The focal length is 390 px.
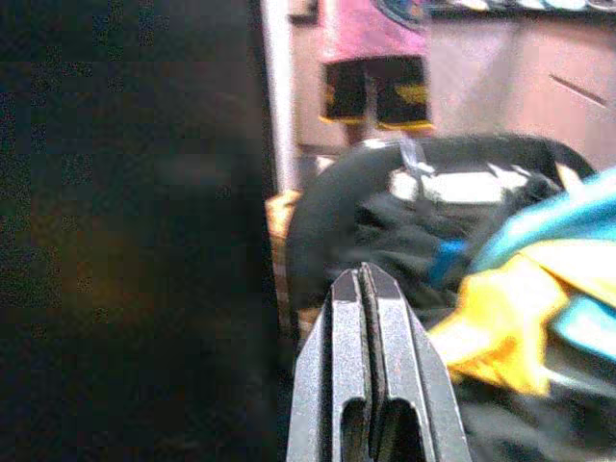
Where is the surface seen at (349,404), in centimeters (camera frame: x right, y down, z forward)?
(0.7, 3.1, 6.9)

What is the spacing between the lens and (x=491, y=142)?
16.58 inches

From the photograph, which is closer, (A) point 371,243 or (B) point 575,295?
(B) point 575,295

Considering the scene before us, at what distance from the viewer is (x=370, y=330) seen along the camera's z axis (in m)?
0.08

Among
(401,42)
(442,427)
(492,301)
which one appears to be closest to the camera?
(442,427)

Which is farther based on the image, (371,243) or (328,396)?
(371,243)

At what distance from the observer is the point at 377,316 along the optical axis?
3.25 inches

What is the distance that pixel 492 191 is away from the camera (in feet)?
1.28

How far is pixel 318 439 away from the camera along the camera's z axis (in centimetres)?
6.3

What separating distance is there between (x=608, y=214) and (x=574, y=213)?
0.02 metres

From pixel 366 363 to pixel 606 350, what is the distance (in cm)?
17.4

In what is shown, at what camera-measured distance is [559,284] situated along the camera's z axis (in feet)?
0.71

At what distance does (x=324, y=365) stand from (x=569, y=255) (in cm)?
20.2

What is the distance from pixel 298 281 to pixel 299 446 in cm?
37.3

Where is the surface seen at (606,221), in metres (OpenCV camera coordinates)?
(0.180, -0.006, 0.231)

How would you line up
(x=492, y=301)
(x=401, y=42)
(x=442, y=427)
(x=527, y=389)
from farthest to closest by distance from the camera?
(x=401, y=42)
(x=492, y=301)
(x=527, y=389)
(x=442, y=427)

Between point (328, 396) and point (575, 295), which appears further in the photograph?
point (575, 295)

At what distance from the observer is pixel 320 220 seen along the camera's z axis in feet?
1.39

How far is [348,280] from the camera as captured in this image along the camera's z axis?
9.9 centimetres

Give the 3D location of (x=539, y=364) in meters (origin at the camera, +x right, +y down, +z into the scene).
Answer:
(0.125, 0.072, 0.208)

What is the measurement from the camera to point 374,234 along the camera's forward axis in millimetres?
364

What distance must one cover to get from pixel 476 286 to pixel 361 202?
0.579 ft

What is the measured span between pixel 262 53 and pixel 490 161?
0.66 meters
